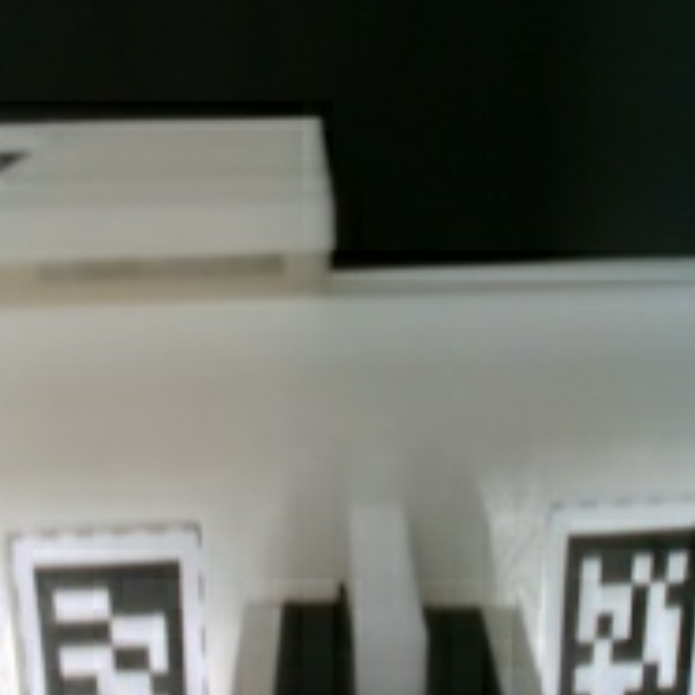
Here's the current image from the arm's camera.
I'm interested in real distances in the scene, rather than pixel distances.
Q: distance between the spot at (308, 435) and the spot at (95, 76)? No need to be exact. Spell it out.
Eight centimetres
What's the z-distance of the spot at (435, 524) from the camera? No need to be exact. Spell it out.
Eight centimetres
Could you estimate how far the spot at (95, 76) is from the camera? No need to be exact. Spell it out.
Twelve centimetres
Find the depth of the spot at (435, 495). No need to be exact. Spell it out.
Eight centimetres
What's the distance from my viewpoint to the spot at (405, 158)? No need to be exact. Spell it out.
Thirteen centimetres
For this image, determine the depth of the spot at (308, 435). No need to be exact. Spell it out.
Eight centimetres
checking depth order, the spot at (330, 91) or the spot at (110, 603) nearer the camera?
The spot at (110, 603)
